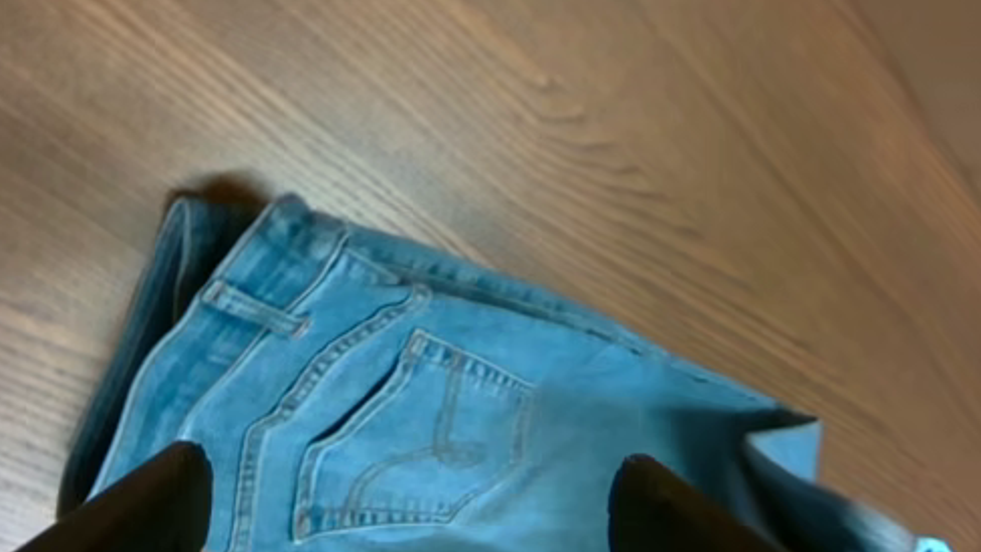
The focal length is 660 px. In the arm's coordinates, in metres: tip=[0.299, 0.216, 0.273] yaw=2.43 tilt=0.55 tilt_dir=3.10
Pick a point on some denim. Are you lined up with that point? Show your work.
Denim: at (419, 405)
Spot straight below the gripper: (184, 247)
Error right in the image ~ 0.138 m
Error up in the image ~ -0.108 m
Image right, in the arm's axes = (cos(yaw), sin(yaw)) = (cos(2.43), sin(2.43)) = (-0.757, 0.653)
Image up, in the arm's axes = (-sin(yaw), cos(yaw)) = (-0.653, -0.757)
Move = error right * image right + error up * image up = 0.138 * (-0.757, 0.653) + (-0.108) * (-0.653, -0.757) = (-0.034, 0.172) m
Goal = tip + move = (0.299, 0.216) + (-0.034, 0.172) = (0.265, 0.388) m
Length of the move = sqrt((-0.034)**2 + 0.172**2) = 0.175 m
Lined up (within 0.02 m)? 0.175 >= 0.02, so no
